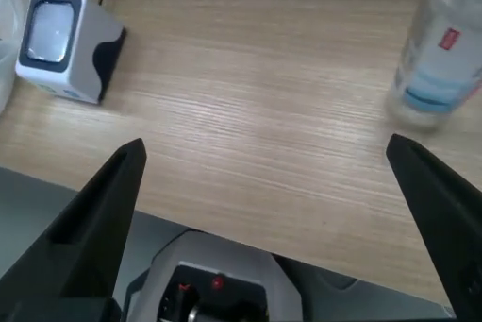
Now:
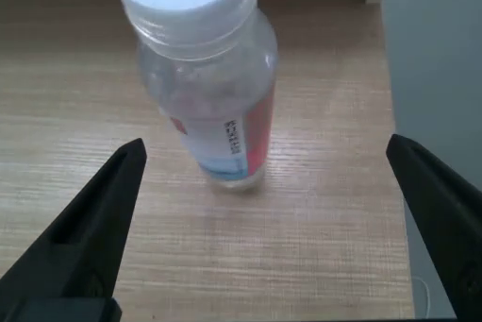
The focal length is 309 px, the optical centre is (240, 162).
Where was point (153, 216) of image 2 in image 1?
[333, 140]
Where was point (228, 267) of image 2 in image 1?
[399, 195]
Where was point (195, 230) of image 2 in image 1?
[371, 158]
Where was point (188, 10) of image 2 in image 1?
out of view
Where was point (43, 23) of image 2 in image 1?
out of view
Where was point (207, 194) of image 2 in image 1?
[387, 127]
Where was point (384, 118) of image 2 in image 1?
out of view
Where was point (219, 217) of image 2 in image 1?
hidden
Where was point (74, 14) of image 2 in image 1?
out of view
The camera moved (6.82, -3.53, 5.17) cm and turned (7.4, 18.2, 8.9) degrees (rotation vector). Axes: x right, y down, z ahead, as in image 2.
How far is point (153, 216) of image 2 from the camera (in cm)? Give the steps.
Same point in image 1: (333, 140)
Lens distortion: small
Without the rotation = (333, 140) rotated by (-7.4, -18.2, -8.9) degrees = (231, 174)
Disparity in x = 231 - 153 = 78 px
Pixels from centre = 231 - 240 = -9 px
Depth = (focal length · move right - pixels from centre · move ahead) / disparity = (309 · 6.82 - (-9) · 5.17) / 78 = (2107.38 - (-46.53)) / 78 = 2153.91 / 78 = 27.6 cm
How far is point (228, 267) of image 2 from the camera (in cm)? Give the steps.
Same point in image 1: (399, 195)
Lens distortion: small
Without the rotation = (399, 195) rotated by (-7.4, -18.2, -8.9) degrees = (297, 215)
Disparity in x = 297 - 228 = 69 px
Pixels from centre = 297 - 240 = 57 px
Depth = (focal length · move right - pixels from centre · move ahead) / disparity = (309 · 6.82 - 57 · 5.17) / 69 = (2107.38 - 294.69) / 69 = 1812.69 / 69 = 26.3 cm
